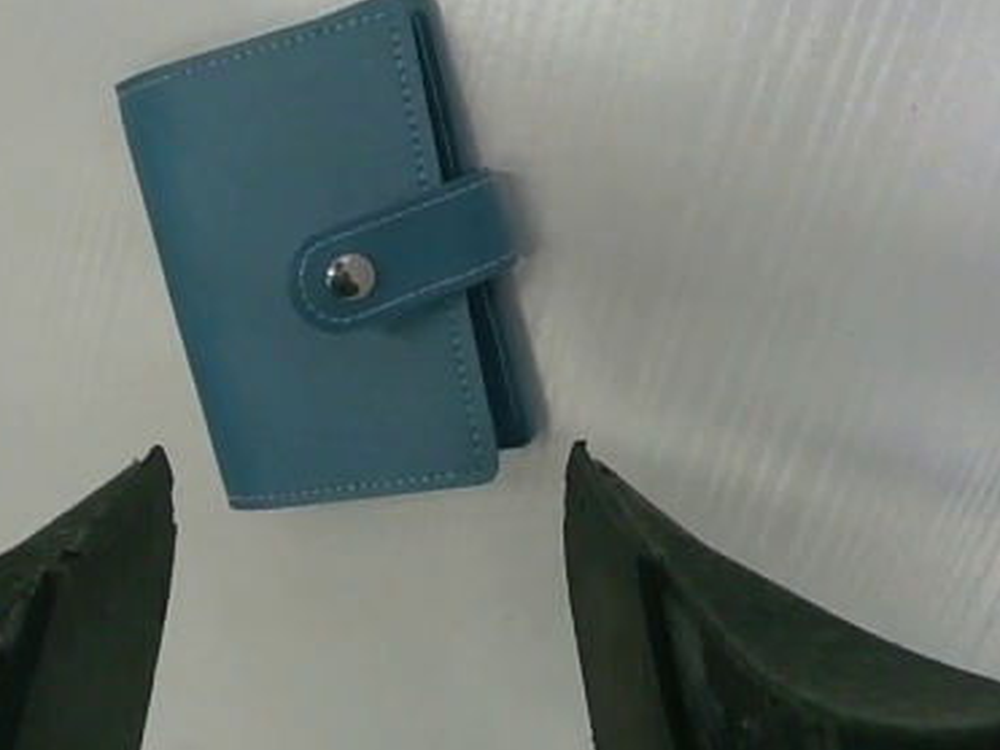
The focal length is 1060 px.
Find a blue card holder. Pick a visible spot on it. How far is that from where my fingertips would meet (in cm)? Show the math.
Where the fingertips would meet: at (365, 486), depth ≈ 14.9 cm
Blue card holder: at (332, 238), depth ≈ 22.4 cm
Forward = object depth − fingertip depth = 22.4 − 14.9 = 7.5 cm
Right of the fingertips ≈ -1.0 cm
Down from the fingertips ≈ -4.2 cm
Straight-line distance = √(forward² + right² + down²) = √(7.5² + (-1.0)² + (-4.2)²) = 8.7 cm
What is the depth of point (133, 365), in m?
0.276
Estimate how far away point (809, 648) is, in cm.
8.3
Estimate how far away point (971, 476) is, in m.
0.208
